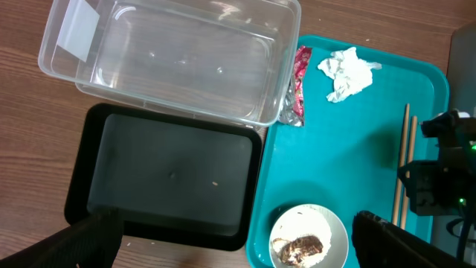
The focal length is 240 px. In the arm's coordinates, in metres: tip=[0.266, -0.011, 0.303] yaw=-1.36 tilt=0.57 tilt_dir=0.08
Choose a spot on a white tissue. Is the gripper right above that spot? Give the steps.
White tissue: pixel (347, 69)
Where the gripper would land: (222, 174)
Error right in the picture ≈ 0.205 m
Error up in the picture ≈ 0.177 m
Picture right, in the arm's axes = (cos(yaw), sin(yaw)) = (cos(-1.36), sin(-1.36)) = (0.209, -0.978)
Picture up, in the arm's axes = (-sin(yaw), cos(yaw)) = (0.978, 0.209)
Move = error right × picture right + error up × picture up = 0.205 × (0.209, -0.978) + 0.177 × (0.978, 0.209) = (0.216, -0.163) m
Target = tip + move = (0.266, -0.011) + (0.216, -0.163) = (0.482, -0.174) m
Distance to move = √(0.216² + (-0.163)²) = 0.271 m
Lined up (within 0.02 m)? 0.271 ≥ 0.02, so no
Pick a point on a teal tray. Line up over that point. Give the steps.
Teal tray: pixel (331, 158)
Where the gripper would land: (222, 174)
Error right in the picture ≈ 0.187 m
Error up in the picture ≈ 0.028 m
Picture right, in the arm's axes = (cos(yaw), sin(yaw)) = (cos(-1.36), sin(-1.36)) = (0.209, -0.978)
Picture up, in the arm's axes = (-sin(yaw), cos(yaw)) = (0.978, 0.209)
Move = error right × picture right + error up × picture up = 0.187 × (0.209, -0.978) + 0.028 × (0.978, 0.209) = (0.066, -0.177) m
Target = tip + move = (0.266, -0.011) + (0.066, -0.177) = (0.332, -0.188) m
Distance to move = √(0.066² + (-0.177)²) = 0.189 m
Lined up before the move (within 0.02 m)? 0.189 ≥ 0.02, so no
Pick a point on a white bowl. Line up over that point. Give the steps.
White bowl: pixel (296, 223)
Where the gripper would land: (222, 174)
Error right in the picture ≈ 0.121 m
Error up in the picture ≈ -0.077 m
Picture right, in the arm's axes = (cos(yaw), sin(yaw)) = (cos(-1.36), sin(-1.36)) = (0.209, -0.978)
Picture up, in the arm's axes = (-sin(yaw), cos(yaw)) = (0.978, 0.209)
Move = error right × picture right + error up × picture up = 0.121 × (0.209, -0.978) + (-0.077) × (0.978, 0.209) = (-0.050, -0.134) m
Target = tip + move = (0.266, -0.011) + (-0.050, -0.134) = (0.216, -0.145) m
Distance to move = √((-0.050)² + (-0.134)²) = 0.143 m
Lined up before the move (within 0.02 m)? 0.143 ≥ 0.02, so no
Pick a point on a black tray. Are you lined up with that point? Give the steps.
Black tray: pixel (167, 167)
Where the gripper would land: (222, 174)
Error right in the picture ≈ -0.089 m
Error up in the picture ≈ 0.012 m
Picture right, in the arm's axes = (cos(yaw), sin(yaw)) = (cos(-1.36), sin(-1.36)) = (0.209, -0.978)
Picture up, in the arm's axes = (-sin(yaw), cos(yaw)) = (0.978, 0.209)
Move = error right × picture right + error up × picture up = -0.089 × (0.209, -0.978) + 0.012 × (0.978, 0.209) = (-0.007, 0.090) m
Target = tip + move = (0.266, -0.011) + (-0.007, 0.090) = (0.259, 0.079) m
Distance to move = √((-0.007)² + 0.090²) = 0.090 m
Lined up (within 0.02 m)? 0.090 ≥ 0.02, so no
